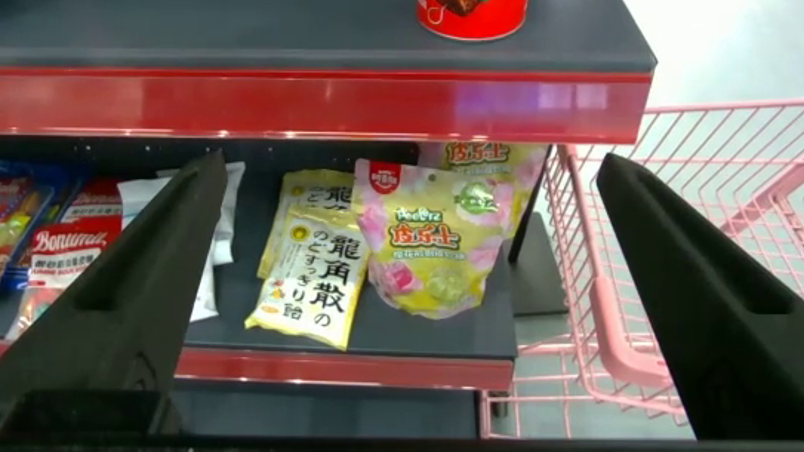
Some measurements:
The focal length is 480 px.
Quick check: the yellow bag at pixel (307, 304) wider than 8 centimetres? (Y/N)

Y

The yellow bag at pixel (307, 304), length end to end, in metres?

~0.182 metres

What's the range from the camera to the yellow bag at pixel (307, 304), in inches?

~24.4 inches

